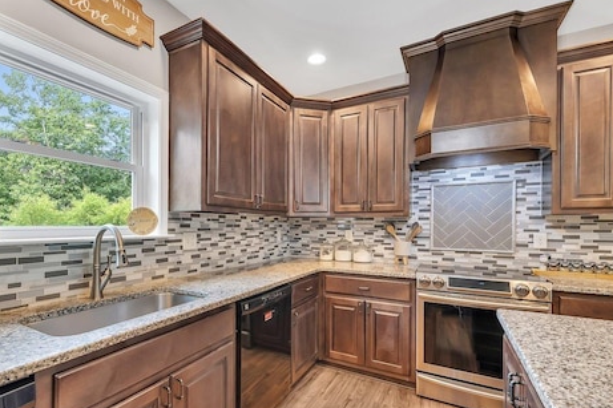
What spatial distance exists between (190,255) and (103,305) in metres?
0.83

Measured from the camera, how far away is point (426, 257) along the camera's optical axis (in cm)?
313

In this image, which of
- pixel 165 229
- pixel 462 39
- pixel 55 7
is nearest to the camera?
pixel 55 7

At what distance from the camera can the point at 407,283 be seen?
2618 mm

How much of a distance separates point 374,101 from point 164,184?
207cm

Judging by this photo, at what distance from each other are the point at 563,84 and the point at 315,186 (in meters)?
1.97

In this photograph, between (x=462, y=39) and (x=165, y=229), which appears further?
(x=462, y=39)

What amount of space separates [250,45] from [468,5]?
1.63 m

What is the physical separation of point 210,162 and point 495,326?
2.23 metres

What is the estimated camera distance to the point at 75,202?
5.51 feet

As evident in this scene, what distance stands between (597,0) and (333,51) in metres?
1.76

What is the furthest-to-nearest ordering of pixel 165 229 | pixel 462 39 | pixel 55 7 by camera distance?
1. pixel 462 39
2. pixel 165 229
3. pixel 55 7

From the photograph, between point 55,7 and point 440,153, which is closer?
point 55,7

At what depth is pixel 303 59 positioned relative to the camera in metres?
3.02

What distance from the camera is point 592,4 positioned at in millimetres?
2450

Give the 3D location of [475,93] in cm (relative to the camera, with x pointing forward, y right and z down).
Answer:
(242, 115, -76)

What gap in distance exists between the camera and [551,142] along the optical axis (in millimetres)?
2340

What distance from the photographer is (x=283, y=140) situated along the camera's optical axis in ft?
9.88

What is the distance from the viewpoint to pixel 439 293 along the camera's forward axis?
249 cm

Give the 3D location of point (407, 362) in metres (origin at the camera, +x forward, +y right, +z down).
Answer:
(2.56, 0.77, 1.25)

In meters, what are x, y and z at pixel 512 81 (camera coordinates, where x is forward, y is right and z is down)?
(2.34, 1.35, -0.80)

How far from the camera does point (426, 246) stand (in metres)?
3.15

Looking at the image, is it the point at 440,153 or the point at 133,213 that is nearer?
the point at 133,213
